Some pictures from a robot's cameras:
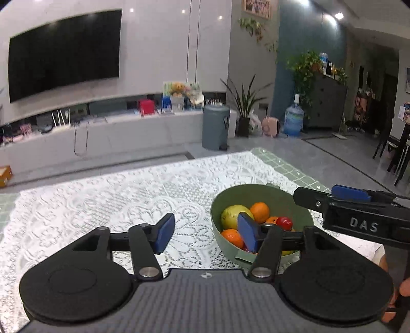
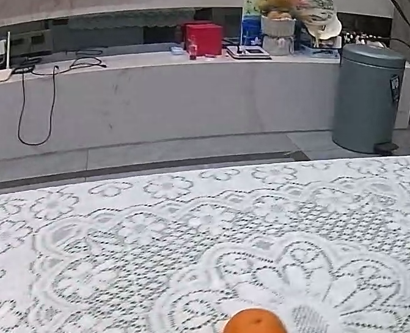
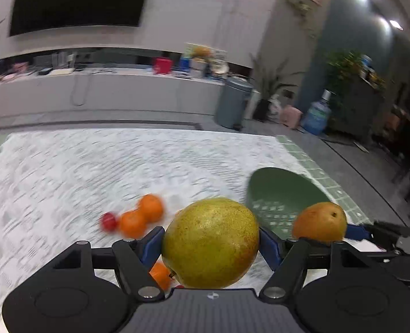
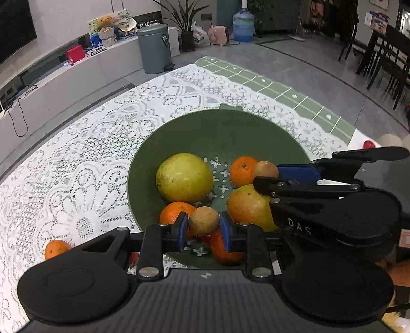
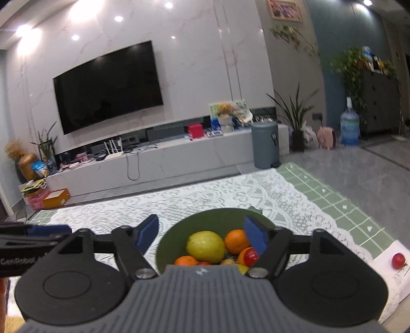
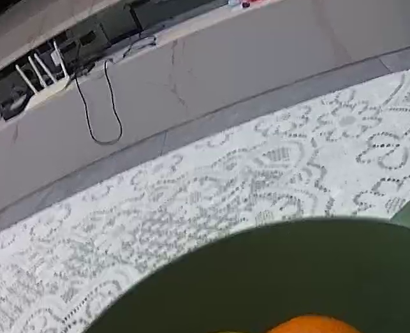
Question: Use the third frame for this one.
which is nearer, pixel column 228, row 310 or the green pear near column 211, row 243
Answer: Pixel column 228, row 310

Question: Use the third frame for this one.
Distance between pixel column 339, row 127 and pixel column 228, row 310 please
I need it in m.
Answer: About 3.27m

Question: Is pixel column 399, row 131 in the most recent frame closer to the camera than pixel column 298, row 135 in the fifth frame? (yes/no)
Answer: Yes

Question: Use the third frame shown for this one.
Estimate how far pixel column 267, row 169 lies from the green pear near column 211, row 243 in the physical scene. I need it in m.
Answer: About 0.33m

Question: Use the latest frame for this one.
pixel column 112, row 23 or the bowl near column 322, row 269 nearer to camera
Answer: The bowl near column 322, row 269

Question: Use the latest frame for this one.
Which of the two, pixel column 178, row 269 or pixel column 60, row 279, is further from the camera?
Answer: Pixel column 60, row 279

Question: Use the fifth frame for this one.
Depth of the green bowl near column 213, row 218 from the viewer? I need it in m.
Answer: About 0.37m

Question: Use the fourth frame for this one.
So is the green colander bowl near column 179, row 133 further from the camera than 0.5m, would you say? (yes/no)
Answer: No

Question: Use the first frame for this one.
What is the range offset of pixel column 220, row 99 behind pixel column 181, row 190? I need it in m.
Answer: About 1.63m

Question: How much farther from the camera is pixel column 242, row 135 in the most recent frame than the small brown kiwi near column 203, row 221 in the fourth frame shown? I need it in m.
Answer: 0.34m

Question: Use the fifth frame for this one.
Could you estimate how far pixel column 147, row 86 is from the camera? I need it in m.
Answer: About 1.71m

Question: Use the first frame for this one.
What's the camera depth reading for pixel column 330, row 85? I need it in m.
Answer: About 2.42m

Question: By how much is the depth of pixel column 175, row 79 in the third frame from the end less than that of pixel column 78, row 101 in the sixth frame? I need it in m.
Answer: 1.25m

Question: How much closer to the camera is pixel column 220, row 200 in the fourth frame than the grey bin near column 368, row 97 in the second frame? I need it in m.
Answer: 1.40m

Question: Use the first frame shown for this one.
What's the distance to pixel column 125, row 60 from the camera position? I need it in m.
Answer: About 1.50m

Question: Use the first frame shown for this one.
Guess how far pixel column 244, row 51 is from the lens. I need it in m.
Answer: About 1.96m

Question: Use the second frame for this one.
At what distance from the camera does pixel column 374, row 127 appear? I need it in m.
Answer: About 1.70m

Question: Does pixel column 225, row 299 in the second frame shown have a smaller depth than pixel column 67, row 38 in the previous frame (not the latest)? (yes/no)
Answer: Yes

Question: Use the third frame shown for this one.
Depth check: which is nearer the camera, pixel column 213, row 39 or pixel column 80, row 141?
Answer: Pixel column 80, row 141

